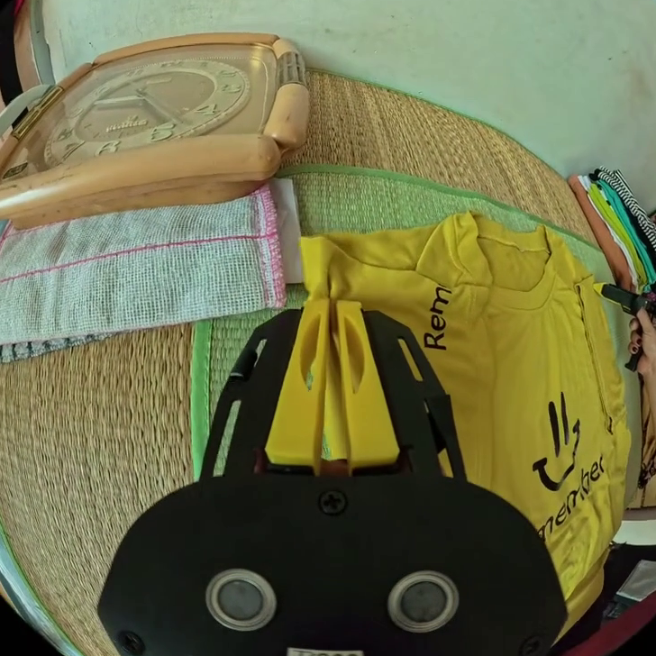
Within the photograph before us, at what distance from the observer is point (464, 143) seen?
1.267 feet

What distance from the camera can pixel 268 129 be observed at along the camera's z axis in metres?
0.17

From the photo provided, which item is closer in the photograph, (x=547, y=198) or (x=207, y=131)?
(x=207, y=131)

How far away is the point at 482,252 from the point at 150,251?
1.250ft

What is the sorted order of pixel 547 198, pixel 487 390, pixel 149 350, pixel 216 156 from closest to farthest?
pixel 216 156 → pixel 149 350 → pixel 487 390 → pixel 547 198

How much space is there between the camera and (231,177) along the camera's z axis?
0.548 ft

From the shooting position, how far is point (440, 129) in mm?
376

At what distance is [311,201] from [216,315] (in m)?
0.16

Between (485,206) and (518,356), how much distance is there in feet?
0.80

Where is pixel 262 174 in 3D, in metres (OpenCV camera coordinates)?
(-0.052, -0.119, 0.172)

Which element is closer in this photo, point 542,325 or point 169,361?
point 169,361

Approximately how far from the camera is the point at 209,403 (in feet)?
0.61

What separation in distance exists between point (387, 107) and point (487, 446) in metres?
0.56

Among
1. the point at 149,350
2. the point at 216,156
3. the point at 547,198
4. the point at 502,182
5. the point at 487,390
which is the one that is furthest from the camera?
the point at 547,198

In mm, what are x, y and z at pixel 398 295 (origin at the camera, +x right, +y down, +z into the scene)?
(69, -32, 239)

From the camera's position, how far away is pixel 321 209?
10.05 inches

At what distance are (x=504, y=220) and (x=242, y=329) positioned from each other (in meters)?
0.44

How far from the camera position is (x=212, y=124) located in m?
0.20

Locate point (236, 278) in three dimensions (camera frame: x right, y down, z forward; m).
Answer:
(-0.072, -0.038, 0.190)

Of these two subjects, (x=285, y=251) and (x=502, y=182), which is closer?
(x=285, y=251)

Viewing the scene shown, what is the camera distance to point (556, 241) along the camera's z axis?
0.36 meters

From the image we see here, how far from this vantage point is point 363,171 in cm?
28.5

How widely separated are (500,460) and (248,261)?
1.101ft
